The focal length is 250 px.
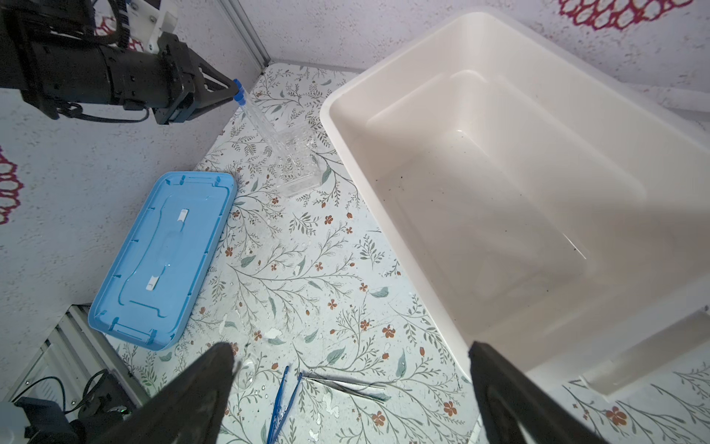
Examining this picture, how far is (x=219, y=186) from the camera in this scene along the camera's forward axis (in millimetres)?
548

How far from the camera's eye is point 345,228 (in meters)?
0.43

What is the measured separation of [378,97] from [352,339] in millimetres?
314

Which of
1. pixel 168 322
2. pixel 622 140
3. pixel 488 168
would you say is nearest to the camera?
pixel 622 140

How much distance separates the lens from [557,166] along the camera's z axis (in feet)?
0.95

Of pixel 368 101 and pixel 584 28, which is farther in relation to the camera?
pixel 584 28

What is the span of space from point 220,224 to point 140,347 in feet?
0.81

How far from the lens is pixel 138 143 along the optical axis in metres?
0.56

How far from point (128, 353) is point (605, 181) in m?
0.75

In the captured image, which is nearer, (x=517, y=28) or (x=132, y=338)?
(x=517, y=28)

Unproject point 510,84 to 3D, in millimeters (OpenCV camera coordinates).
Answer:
(192, -149, 301)

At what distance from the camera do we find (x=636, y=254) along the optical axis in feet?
0.82

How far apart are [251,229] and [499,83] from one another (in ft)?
1.50

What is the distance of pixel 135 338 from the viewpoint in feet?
1.49

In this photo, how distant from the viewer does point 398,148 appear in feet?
1.33

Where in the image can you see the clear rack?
(300, 173)

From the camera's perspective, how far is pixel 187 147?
649mm

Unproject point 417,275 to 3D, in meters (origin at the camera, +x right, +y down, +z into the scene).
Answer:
(0.052, 0.045, 0.199)
